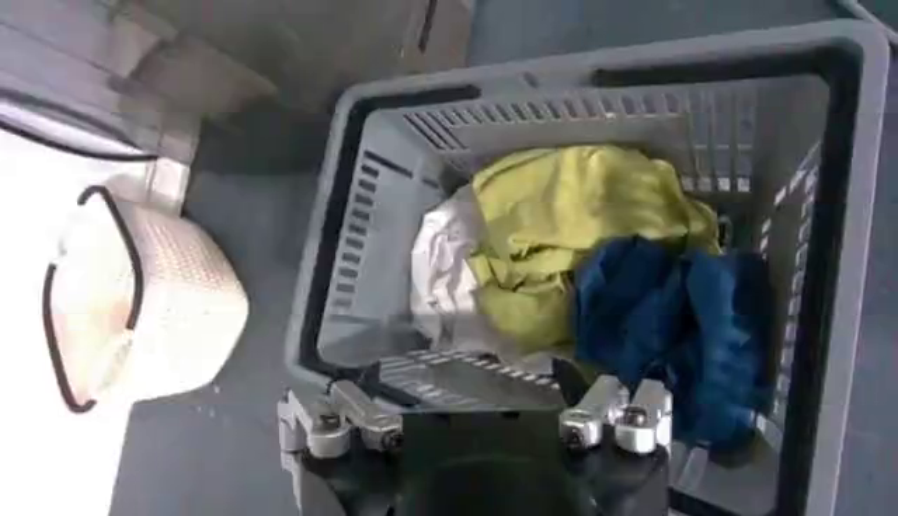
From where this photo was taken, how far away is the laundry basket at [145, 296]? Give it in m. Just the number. 0.592
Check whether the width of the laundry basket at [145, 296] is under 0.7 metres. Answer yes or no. yes
